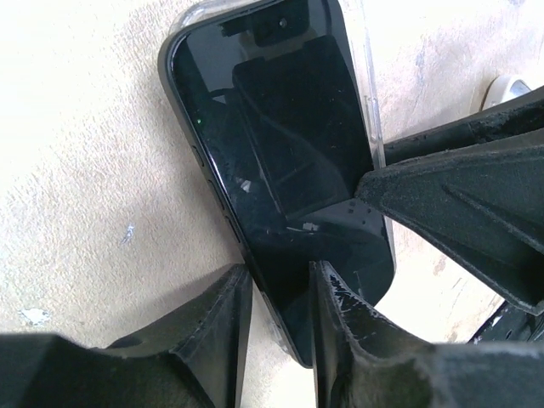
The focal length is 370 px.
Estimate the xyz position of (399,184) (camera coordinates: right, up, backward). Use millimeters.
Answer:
(49, 7, -136)

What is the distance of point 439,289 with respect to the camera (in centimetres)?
24.1

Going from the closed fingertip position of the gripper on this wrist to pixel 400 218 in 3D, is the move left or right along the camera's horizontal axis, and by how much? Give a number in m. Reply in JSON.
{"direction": "right", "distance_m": 0.047}

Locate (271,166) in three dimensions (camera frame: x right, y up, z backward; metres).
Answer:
(0.000, 0.013, -0.128)

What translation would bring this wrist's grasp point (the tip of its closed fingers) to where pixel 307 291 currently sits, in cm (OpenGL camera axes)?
(1.1, -1.1, -0.6)

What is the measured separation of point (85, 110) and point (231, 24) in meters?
0.049

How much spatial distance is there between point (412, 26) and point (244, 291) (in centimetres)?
14.0

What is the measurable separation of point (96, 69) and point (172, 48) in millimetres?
25

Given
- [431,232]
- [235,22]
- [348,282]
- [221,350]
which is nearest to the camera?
[221,350]

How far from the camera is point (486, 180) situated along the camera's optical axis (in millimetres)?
117

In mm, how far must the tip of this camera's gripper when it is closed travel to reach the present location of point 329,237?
24

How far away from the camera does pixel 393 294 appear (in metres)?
0.214

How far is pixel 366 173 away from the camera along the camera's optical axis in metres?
0.147

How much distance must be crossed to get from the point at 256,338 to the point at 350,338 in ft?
0.348

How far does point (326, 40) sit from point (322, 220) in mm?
67

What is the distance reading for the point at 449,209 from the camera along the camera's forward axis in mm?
130

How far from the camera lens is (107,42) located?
4.28 inches

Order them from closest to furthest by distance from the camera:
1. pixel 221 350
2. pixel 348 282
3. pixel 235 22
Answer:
pixel 221 350 → pixel 235 22 → pixel 348 282

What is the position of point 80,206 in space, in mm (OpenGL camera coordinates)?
(-59, -1, -117)

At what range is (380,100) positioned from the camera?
0.548 ft

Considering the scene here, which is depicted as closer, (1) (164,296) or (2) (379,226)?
(1) (164,296)

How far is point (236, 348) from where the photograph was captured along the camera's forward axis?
0.103m

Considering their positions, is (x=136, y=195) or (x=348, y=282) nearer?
(x=136, y=195)

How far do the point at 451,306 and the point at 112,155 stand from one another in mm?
246

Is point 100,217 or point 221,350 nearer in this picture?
point 221,350

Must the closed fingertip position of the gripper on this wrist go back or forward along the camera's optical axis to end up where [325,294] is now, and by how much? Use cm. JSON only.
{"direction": "back", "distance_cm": 4.4}

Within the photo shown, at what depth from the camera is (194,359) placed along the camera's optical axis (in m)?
0.063
